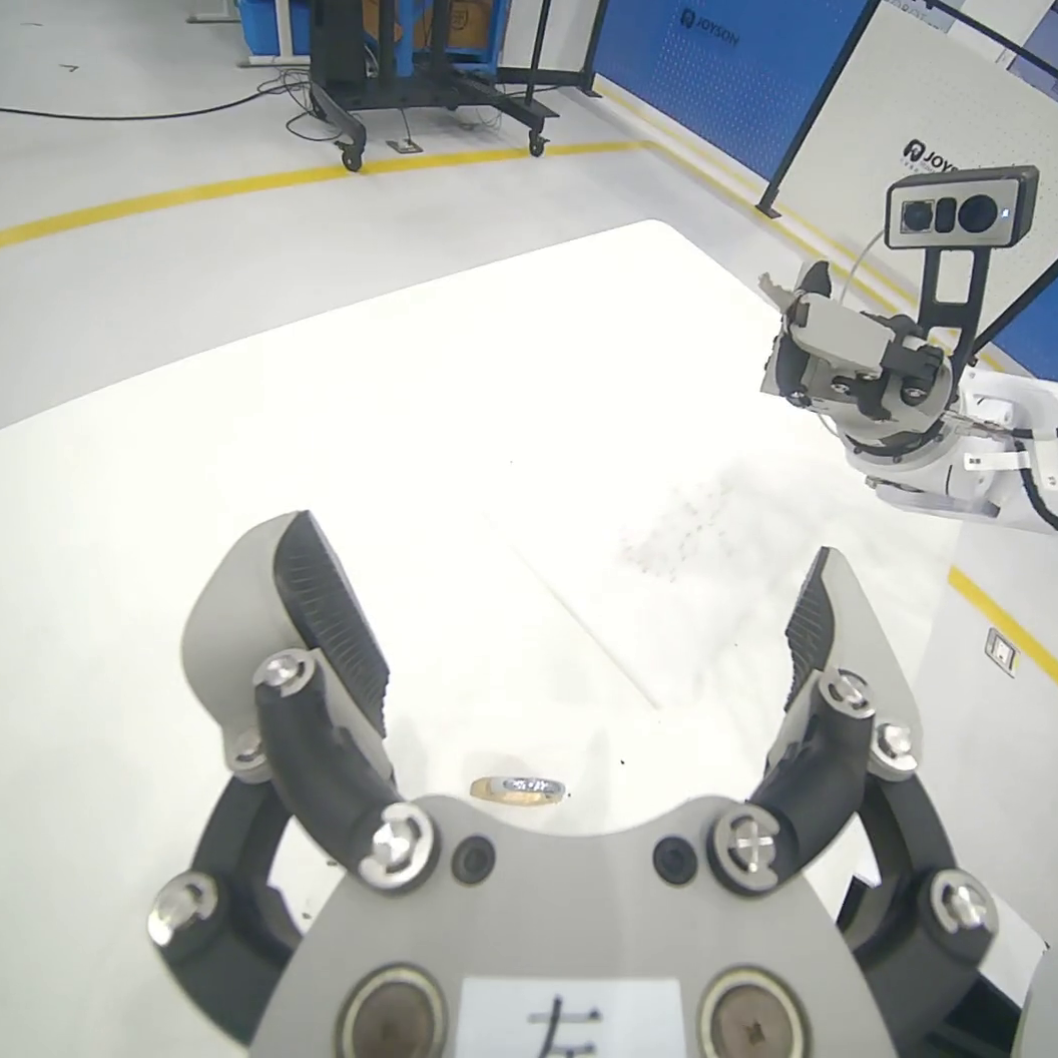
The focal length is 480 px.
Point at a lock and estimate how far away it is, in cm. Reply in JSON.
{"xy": [518, 788], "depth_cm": 27.4}
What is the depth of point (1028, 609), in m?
1.580
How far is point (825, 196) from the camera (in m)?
2.503
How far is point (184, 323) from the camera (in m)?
1.251
